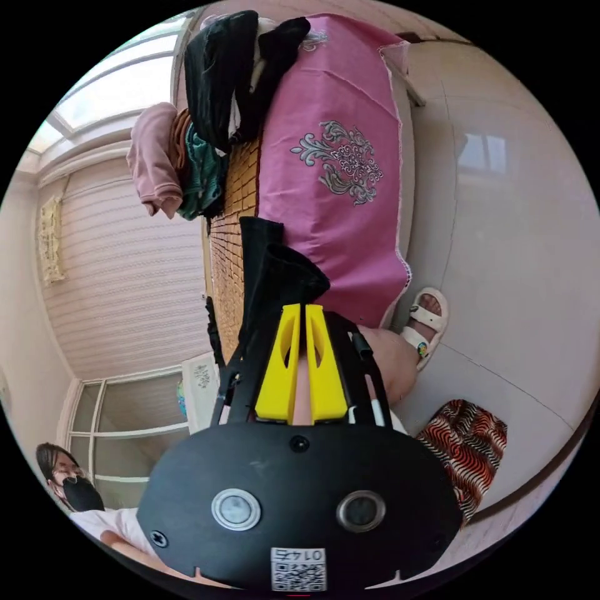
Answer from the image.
How big is the depth gap between the point at (173, 170) and the point at (366, 212)? No need to be exact. Answer: The front-to-back separation from the point at (366, 212) back to the point at (173, 170) is 41 mm.
How far is the point at (259, 198) from me, looking through this camera? No need to be exact. Answer: Seen from the camera, the point at (259, 198) lies at a depth of 201 mm.
I'm trying to figure out if the point at (172, 240) or the point at (360, 264) is closer to the camera. Which? Answer: Looking at the point at (172, 240) and the point at (360, 264), what sits nearer the lens is the point at (360, 264).
At what distance from the camera does the point at (149, 309) appear? No need to be exact. Answer: The distance from the camera to the point at (149, 309) comes out to 1366 mm.
